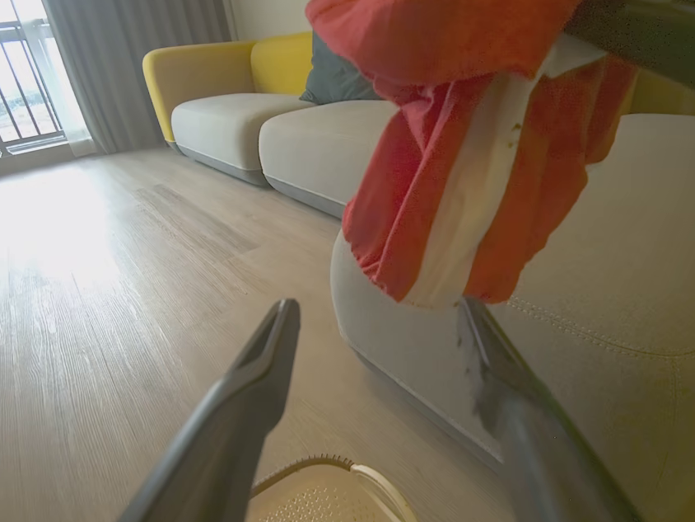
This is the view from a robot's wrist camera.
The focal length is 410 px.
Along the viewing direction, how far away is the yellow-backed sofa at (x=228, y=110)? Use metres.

It's 1.967 metres away.

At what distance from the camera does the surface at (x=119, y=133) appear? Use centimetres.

It's about 312.4 centimetres away.

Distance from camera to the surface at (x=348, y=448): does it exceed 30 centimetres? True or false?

true

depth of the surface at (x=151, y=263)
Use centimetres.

Roughly 138.9 centimetres from the viewpoint.

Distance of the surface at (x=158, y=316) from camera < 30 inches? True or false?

false

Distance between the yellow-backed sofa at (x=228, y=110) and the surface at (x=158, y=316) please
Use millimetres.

The distance is about 1217 millimetres.

